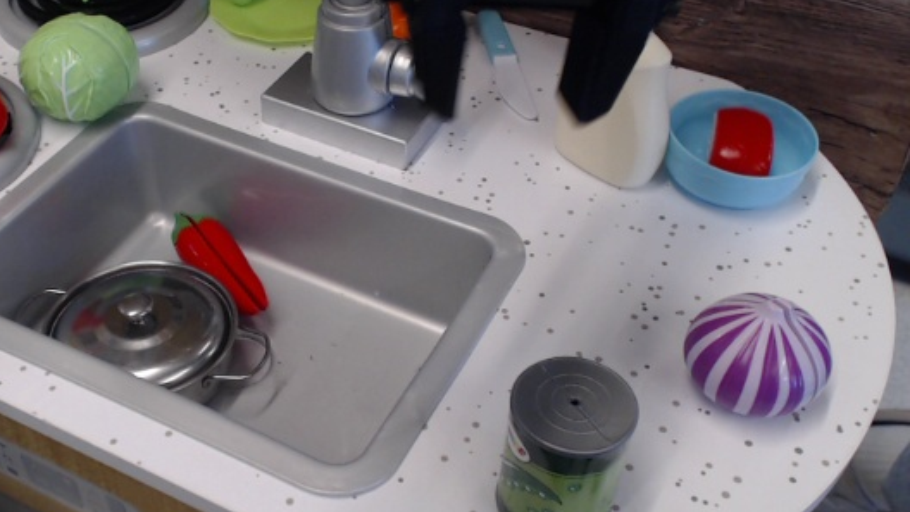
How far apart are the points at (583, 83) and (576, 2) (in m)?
0.032
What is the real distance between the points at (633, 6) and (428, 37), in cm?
6.8
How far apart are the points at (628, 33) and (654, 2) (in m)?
0.013
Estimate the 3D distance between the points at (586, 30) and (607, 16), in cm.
1.8
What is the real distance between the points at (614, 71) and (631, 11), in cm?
2.2
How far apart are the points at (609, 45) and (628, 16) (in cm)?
1.1
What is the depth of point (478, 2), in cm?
34.3
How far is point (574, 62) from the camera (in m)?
0.378
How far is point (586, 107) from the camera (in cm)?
36.8
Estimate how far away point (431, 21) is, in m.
0.334
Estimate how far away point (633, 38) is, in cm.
34.9
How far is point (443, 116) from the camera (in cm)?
36.0
